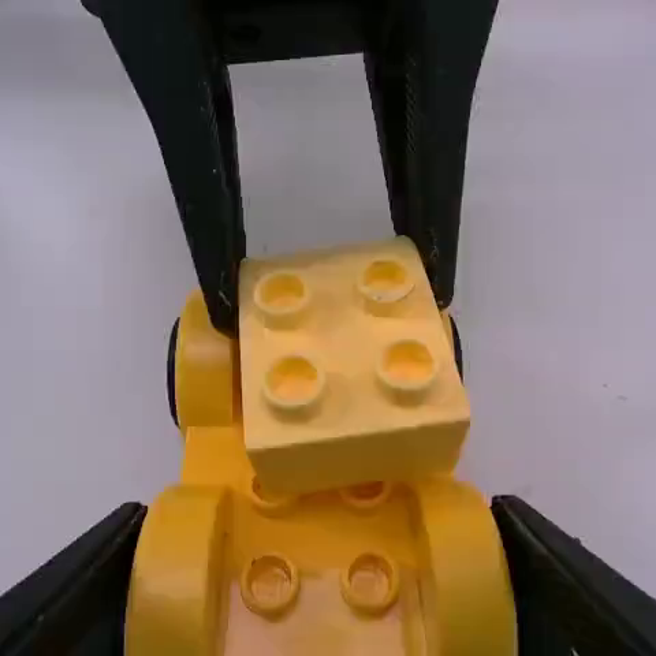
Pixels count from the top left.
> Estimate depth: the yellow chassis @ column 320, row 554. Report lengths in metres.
0.088 metres.
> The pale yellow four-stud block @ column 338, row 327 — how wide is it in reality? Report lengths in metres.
0.033 metres.
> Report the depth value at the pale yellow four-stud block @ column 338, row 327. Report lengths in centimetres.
8.7 centimetres.
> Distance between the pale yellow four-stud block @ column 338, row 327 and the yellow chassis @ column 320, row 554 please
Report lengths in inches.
1.5 inches.
